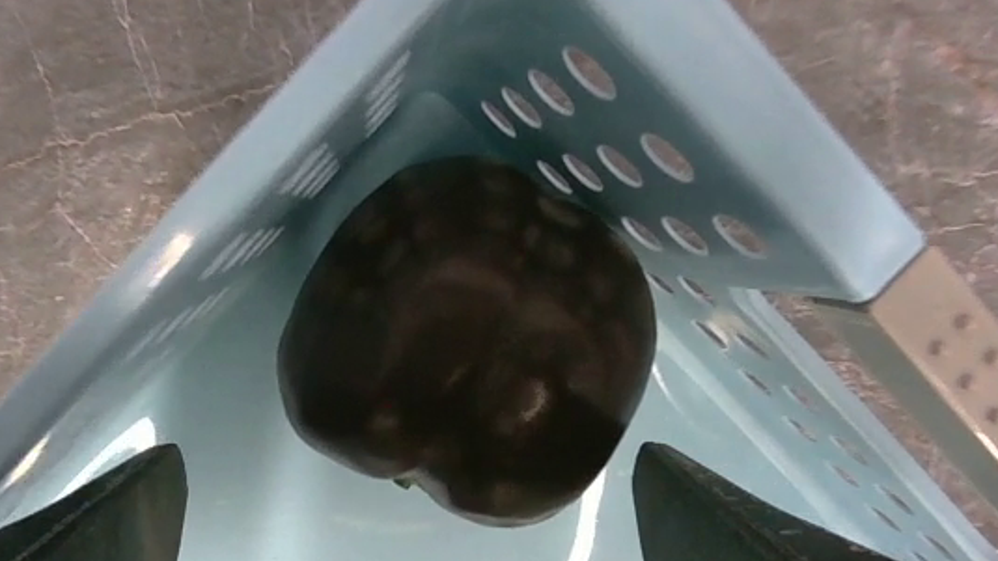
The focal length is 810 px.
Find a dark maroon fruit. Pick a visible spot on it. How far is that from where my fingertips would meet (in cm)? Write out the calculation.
Where the fingertips would meet: at (409, 466), depth ≈ 14.9 cm
Dark maroon fruit: at (469, 327), depth ≈ 12.4 cm
Ahead = object depth - fingertip depth = 12.4 - 14.9 = -2.5 cm
Right of the fingertips ≈ 1.0 cm
Down from the fingertips ≈ -2.4 cm
Total distance = √(ahead² + right² + down²) = √((-2.5)² + 1.0² + (-2.4)²) = 3.6 cm
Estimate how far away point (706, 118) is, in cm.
9.1
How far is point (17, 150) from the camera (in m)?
0.16
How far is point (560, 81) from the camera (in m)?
0.11
